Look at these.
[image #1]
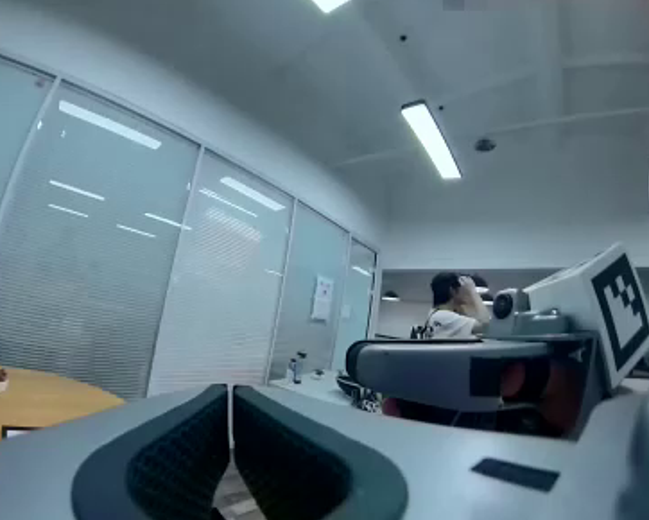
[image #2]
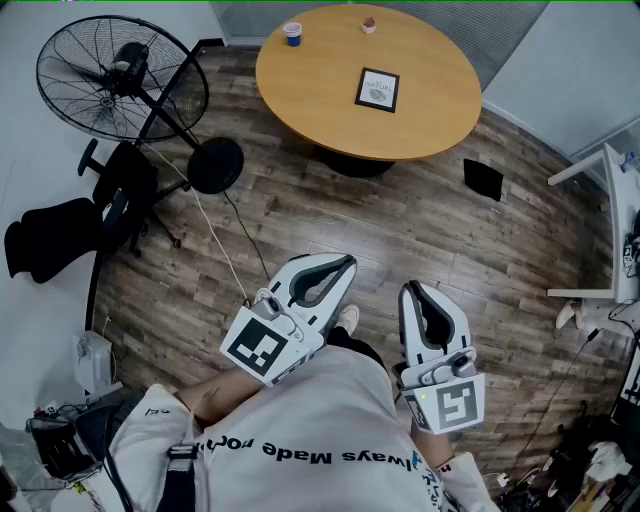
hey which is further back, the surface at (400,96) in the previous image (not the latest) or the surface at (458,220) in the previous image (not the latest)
surface at (458,220) in the previous image (not the latest)
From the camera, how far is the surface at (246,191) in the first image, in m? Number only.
2.20
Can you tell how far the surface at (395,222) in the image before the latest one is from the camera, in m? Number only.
4.51
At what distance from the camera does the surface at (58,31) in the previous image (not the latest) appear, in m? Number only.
0.84
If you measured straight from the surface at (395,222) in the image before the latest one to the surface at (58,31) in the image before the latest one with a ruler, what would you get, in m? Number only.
4.66
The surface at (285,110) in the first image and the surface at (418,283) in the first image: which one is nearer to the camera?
surface at (285,110) in the first image
